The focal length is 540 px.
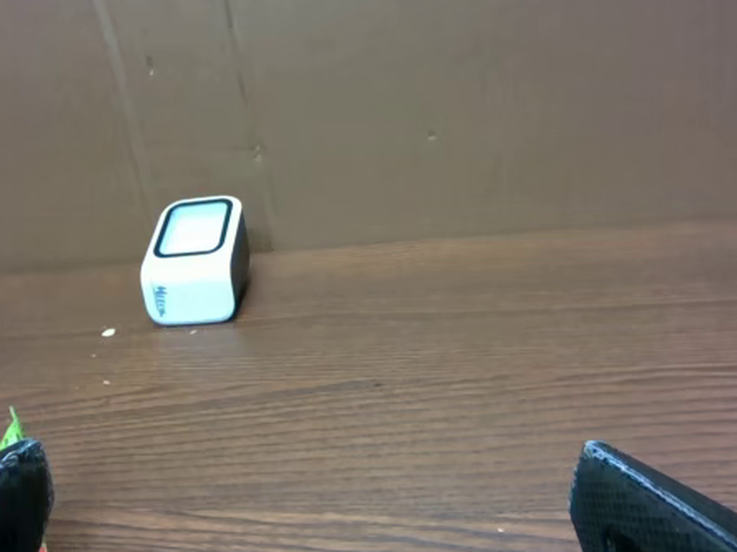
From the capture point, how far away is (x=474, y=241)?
1.999 feet

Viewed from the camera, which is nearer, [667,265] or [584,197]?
[667,265]

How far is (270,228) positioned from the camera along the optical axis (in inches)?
25.02

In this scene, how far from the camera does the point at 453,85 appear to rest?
558 millimetres

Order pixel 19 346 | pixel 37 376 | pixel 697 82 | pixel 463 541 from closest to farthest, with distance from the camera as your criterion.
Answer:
pixel 463 541
pixel 37 376
pixel 19 346
pixel 697 82

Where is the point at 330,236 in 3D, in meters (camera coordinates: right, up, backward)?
(-0.047, 0.046, -0.636)

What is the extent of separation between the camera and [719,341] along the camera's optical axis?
0.416 m

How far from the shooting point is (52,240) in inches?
25.88

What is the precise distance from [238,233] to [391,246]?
0.181 m

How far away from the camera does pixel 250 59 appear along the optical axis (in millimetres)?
554

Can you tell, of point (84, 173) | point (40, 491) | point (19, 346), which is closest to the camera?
point (40, 491)

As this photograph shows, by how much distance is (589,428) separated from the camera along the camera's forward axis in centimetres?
34.9

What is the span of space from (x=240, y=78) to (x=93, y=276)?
0.300 meters

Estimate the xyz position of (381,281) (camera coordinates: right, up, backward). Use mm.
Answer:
(12, -6, -550)

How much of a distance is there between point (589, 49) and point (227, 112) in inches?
14.56

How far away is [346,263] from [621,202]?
298 mm

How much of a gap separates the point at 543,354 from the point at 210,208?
1.121 ft

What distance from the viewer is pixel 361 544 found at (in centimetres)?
28.6

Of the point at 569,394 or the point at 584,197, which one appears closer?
the point at 569,394

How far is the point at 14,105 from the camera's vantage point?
58.5 cm

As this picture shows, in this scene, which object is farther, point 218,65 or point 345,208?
point 345,208

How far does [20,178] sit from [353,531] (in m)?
0.596

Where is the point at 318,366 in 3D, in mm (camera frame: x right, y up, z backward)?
(-41, -72, -430)
